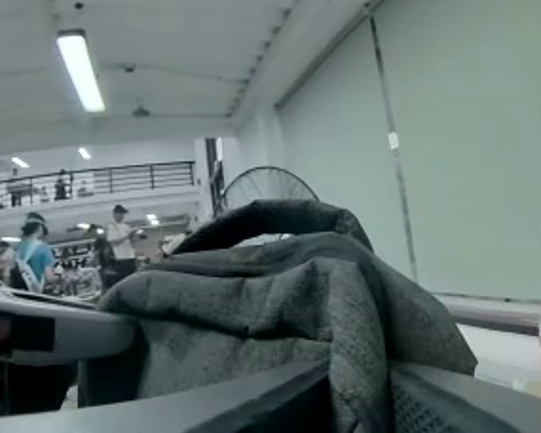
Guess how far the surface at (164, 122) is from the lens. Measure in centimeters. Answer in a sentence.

The surface at (164, 122) appears at a camera distance of 461.6 centimeters.

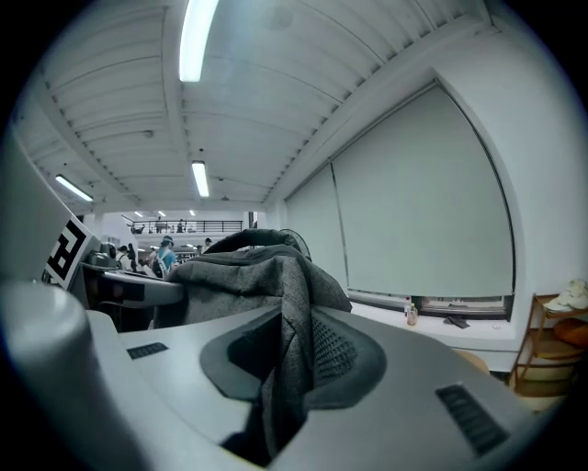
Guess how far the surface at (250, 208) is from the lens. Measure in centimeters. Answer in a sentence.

The surface at (250, 208) appears at a camera distance of 488.8 centimeters.

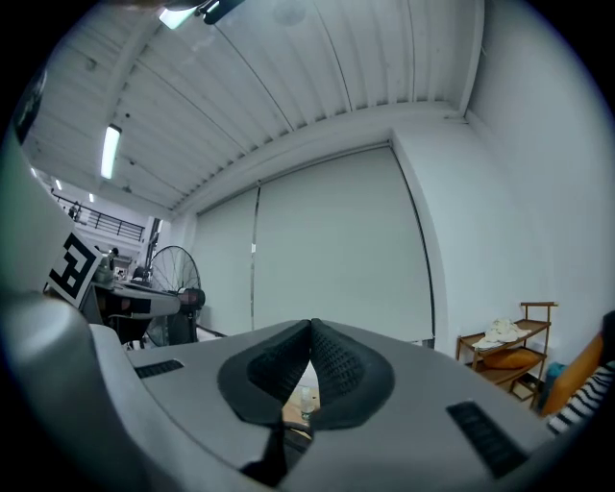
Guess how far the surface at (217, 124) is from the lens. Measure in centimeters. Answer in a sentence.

The surface at (217, 124) appears at a camera distance of 156.2 centimeters.

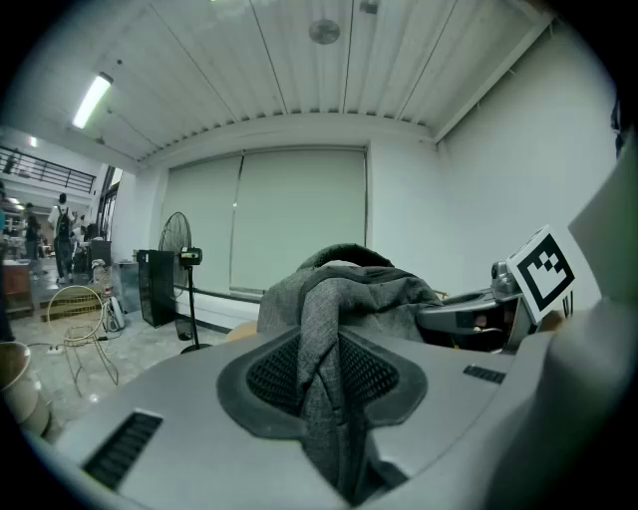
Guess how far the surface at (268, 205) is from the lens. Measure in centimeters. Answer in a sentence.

The surface at (268, 205) appears at a camera distance of 223.9 centimeters.

